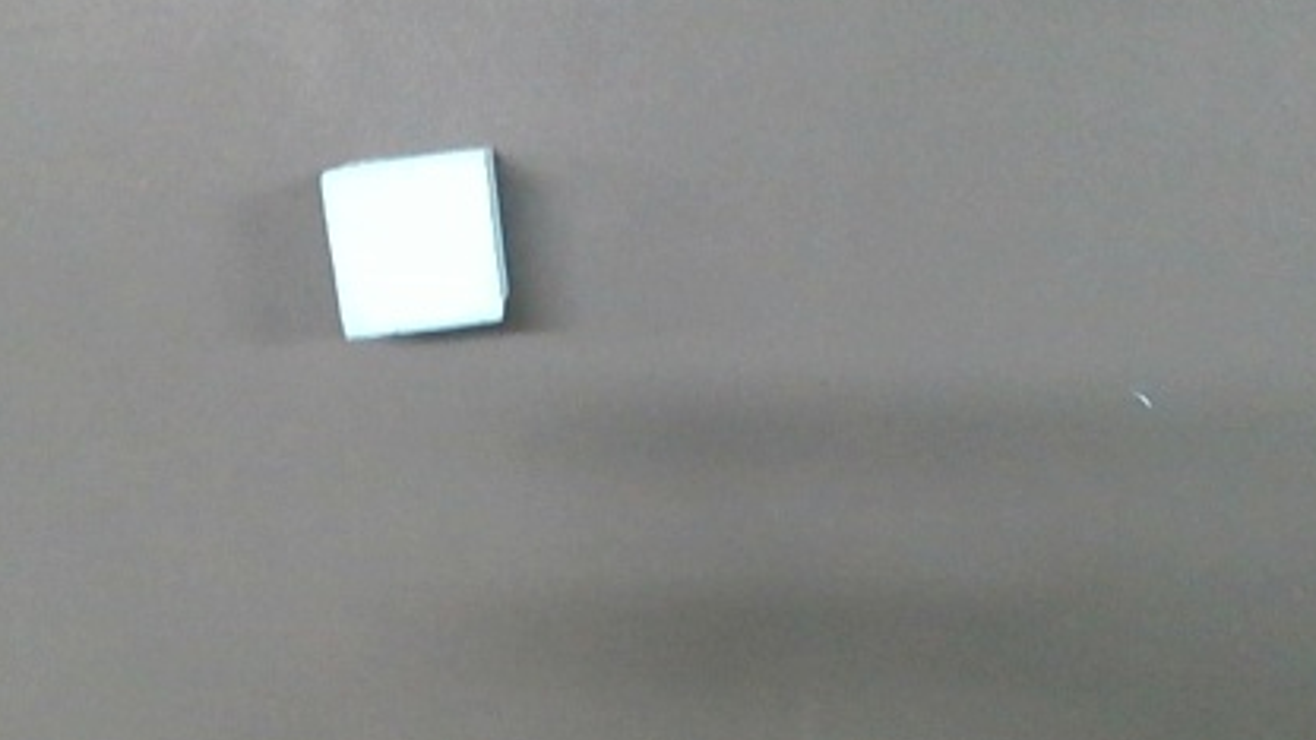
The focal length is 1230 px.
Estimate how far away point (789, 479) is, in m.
0.512
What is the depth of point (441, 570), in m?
0.532
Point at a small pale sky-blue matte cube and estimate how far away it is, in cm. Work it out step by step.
Pixel: (415, 238)
Endpoints: (332, 255), (502, 233)
Span in the image = sqrt((502 - 332)**2 + (255 - 233)**2) = 171 px
Real span ~ 6.5 cm
Distance from the camera = focal length * real span / span in the image = 1230 * 6.5 / 171 = 46.8 cm
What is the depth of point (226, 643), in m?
0.546
